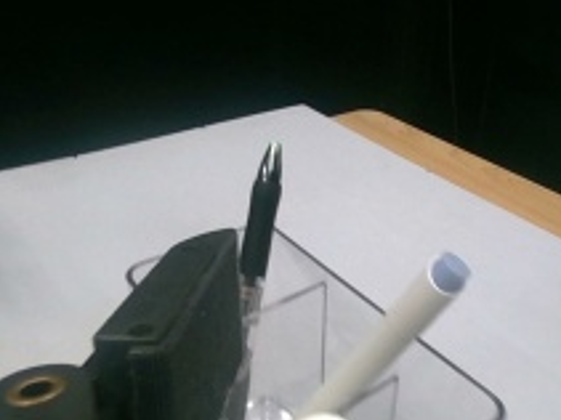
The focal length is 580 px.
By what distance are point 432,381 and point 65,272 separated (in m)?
0.281

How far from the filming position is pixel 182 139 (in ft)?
1.891

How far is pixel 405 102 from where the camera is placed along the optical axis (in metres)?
1.421

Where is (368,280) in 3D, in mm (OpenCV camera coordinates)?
(58, 46, 373)

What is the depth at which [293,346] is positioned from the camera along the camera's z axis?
0.218 metres

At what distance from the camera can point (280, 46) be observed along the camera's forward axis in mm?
1172

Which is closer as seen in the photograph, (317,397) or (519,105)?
(317,397)

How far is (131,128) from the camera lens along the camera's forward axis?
1.040 m

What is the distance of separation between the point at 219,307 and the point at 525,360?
0.883 feet

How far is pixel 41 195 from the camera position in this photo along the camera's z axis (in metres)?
0.477

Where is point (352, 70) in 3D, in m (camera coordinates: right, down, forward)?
(0.164, -0.312, 1.300)

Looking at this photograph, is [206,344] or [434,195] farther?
[434,195]

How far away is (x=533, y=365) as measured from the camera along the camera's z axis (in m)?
0.300

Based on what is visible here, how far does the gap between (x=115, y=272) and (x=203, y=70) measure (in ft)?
2.503

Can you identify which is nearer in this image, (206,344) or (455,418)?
(206,344)

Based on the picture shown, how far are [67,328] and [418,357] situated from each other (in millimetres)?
231

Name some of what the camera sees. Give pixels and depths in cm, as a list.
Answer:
- holder (450, 410): 17.2 cm

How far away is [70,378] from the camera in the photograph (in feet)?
0.219
